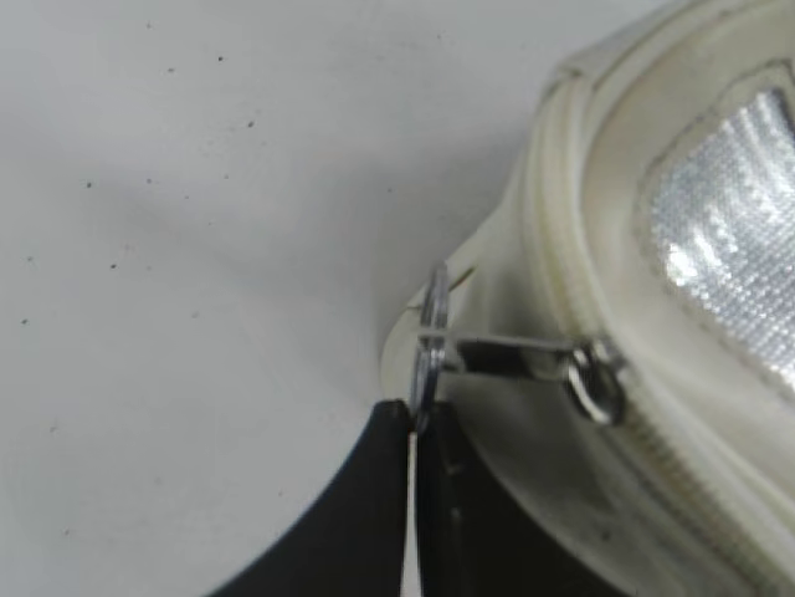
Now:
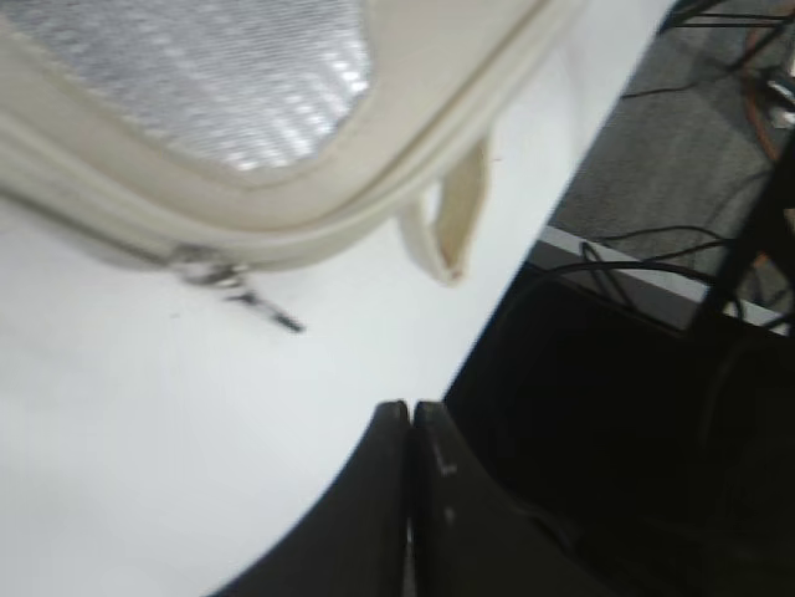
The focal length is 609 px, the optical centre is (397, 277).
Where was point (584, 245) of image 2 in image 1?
out of view
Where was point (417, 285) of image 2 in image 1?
out of view
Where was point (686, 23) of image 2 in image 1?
out of view
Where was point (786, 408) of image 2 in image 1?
out of view
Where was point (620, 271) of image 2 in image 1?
out of view
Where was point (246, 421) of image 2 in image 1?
out of view
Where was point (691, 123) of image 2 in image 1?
out of view
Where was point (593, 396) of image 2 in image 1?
out of view
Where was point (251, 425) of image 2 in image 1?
out of view
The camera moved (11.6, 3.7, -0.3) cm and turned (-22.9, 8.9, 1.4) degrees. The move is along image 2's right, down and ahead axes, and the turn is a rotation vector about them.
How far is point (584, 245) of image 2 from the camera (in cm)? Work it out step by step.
Match in image 1: out of view, so can't triangulate
Depth by eye ≈ 69.2 cm
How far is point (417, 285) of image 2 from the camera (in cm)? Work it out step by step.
Match in image 1: out of view, so can't triangulate
Depth by eye ≈ 27.3 cm
